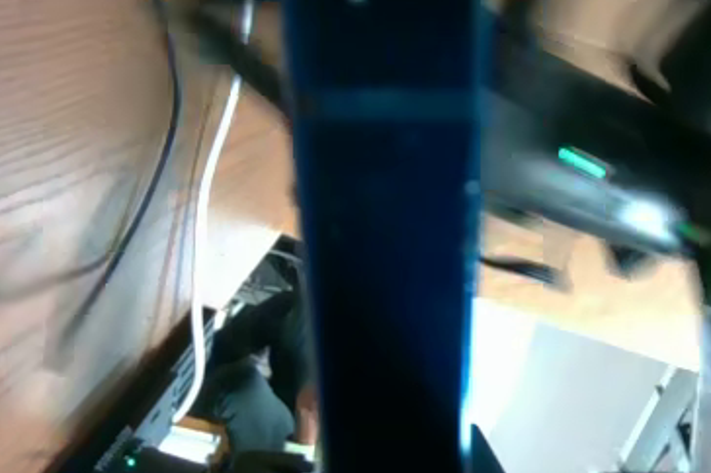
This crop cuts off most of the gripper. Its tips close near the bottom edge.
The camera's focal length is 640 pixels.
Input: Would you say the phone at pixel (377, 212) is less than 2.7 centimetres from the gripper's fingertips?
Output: No.
